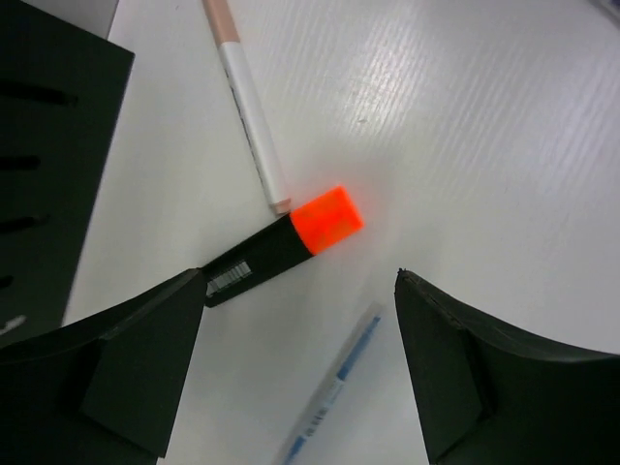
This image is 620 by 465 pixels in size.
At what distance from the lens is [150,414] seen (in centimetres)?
10.3

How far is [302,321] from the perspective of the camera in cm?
22.9

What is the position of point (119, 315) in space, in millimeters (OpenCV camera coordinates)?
(-50, 21, 97)

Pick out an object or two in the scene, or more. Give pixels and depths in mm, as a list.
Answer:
- stubby highlighter [282, 247]: 207 mm
- blue pen [334, 388]: 235 mm
- peach-tipped pen [247, 108]: 203 mm

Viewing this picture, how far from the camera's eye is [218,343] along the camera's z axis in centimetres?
23.9

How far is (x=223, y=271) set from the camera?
21.6 centimetres

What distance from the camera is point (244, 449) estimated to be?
252 millimetres

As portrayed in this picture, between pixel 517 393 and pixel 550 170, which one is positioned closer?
pixel 517 393

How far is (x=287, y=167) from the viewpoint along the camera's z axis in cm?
21.2

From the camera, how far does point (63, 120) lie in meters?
0.178

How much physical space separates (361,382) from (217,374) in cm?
9.2

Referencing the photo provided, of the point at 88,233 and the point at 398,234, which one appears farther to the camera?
the point at 88,233

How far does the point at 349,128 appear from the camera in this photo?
0.204 metres

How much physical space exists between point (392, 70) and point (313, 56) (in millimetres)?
42

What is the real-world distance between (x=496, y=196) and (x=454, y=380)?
14.3 cm

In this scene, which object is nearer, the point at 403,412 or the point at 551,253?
the point at 551,253

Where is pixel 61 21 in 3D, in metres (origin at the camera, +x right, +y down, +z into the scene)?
(-0.104, -0.087, 0.156)

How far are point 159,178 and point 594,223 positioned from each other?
0.242 meters
